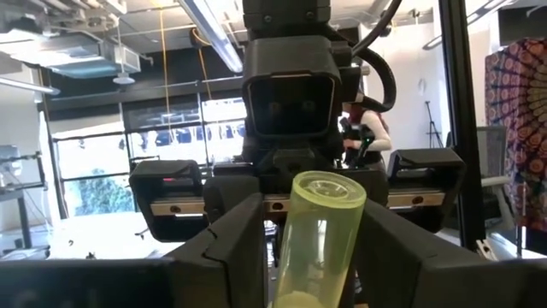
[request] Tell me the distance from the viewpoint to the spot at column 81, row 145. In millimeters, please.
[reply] The spot at column 81, row 145 has a depth from the camera of 4253 millimeters.
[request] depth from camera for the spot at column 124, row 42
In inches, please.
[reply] Looking through the camera, the spot at column 124, row 42 is about 155.5 inches away.
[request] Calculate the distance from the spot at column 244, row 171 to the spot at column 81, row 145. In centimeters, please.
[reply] The 3D distance between the spot at column 244, row 171 and the spot at column 81, row 145 comes to 507.9 centimeters.
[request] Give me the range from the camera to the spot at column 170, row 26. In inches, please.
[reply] From where the picture was taken, the spot at column 170, row 26 is about 150.9 inches away.
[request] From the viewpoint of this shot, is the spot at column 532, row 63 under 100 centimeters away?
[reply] nope
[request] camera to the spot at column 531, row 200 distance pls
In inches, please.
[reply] The spot at column 531, row 200 lies at roughly 87.7 inches from the camera.
